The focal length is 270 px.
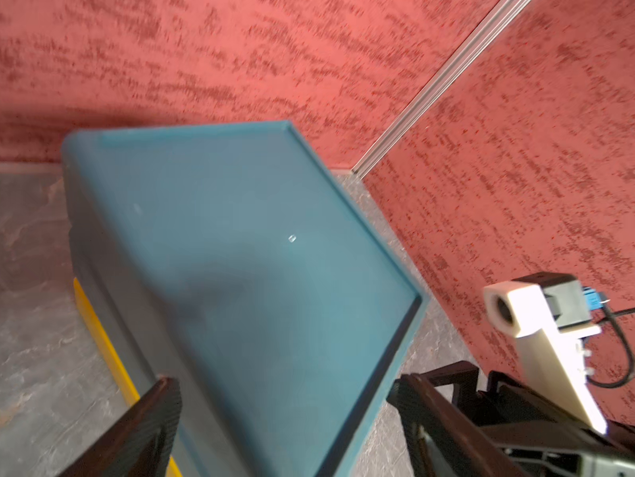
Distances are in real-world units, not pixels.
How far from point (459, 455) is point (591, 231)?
27.51 inches

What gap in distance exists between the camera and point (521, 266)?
645 mm

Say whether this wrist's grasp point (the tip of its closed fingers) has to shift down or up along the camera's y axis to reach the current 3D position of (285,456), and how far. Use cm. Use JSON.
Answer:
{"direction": "down", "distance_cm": 3.6}

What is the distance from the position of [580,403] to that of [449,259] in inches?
22.97

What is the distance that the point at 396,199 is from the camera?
2.668 feet

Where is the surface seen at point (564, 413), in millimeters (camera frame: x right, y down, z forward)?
(160, 107, 193)

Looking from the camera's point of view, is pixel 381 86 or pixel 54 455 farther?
pixel 381 86

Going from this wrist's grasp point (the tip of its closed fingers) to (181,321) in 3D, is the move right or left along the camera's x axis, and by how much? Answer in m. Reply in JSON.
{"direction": "left", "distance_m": 0.050}

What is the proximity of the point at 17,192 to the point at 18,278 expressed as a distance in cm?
10.5

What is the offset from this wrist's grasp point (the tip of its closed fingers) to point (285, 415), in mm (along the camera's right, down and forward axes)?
(-5, 25, 26)

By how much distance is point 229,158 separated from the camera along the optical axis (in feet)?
0.605

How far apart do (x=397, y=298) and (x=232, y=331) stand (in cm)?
14.0

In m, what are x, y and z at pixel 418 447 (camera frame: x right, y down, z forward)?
(0.031, 0.061, 0.088)

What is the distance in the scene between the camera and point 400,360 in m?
0.183

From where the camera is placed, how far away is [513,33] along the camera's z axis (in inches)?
23.39

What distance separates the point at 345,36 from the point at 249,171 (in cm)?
37.1

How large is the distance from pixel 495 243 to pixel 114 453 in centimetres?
76.5

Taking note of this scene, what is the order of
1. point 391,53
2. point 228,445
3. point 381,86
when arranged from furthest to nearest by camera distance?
point 381,86 → point 391,53 → point 228,445

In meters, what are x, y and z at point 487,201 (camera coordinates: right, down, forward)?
(0.391, -0.080, 0.668)

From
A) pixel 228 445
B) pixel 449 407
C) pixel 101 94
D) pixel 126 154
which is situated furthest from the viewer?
pixel 101 94

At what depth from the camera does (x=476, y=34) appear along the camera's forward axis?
2.010ft

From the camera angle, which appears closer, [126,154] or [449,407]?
[449,407]

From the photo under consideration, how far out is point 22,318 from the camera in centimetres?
23.0

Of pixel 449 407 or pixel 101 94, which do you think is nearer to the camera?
pixel 449 407

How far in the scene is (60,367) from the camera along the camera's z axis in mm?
230

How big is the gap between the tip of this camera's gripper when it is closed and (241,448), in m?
0.039

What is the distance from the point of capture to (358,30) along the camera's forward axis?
44.1 centimetres
